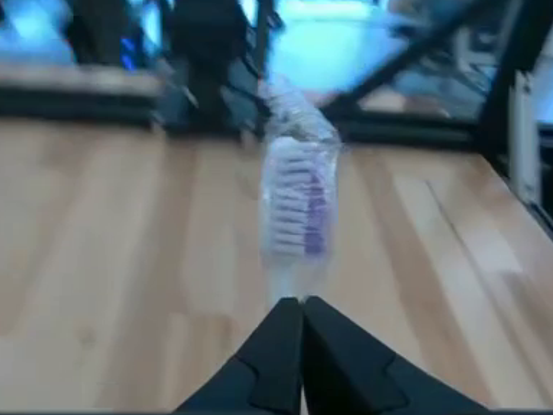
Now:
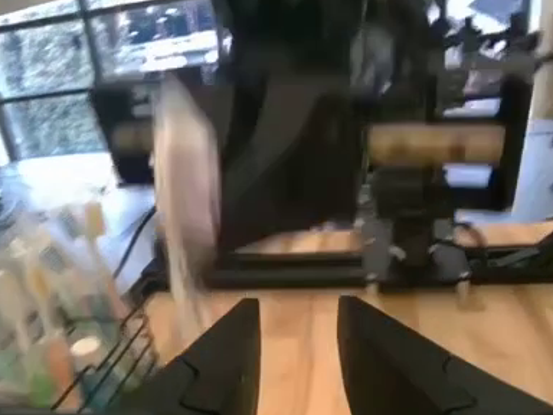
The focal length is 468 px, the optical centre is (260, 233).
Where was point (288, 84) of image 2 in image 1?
out of view
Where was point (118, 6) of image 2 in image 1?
out of view
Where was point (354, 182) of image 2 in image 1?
moved
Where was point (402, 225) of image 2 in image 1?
[197, 66]
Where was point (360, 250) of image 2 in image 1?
[159, 92]
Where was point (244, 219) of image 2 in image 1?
moved
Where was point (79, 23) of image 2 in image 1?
out of view
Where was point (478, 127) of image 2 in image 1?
moved
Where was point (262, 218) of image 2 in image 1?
moved
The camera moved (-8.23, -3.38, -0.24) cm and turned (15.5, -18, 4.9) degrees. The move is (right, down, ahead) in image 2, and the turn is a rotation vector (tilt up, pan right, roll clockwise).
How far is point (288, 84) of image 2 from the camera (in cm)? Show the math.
Same point in image 1: out of view, so can't triangulate
Depth by eye ~ 16.9 cm
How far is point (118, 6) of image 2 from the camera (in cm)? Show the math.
Same point in image 1: out of view, so can't triangulate
Depth by eye ~ 439.2 cm
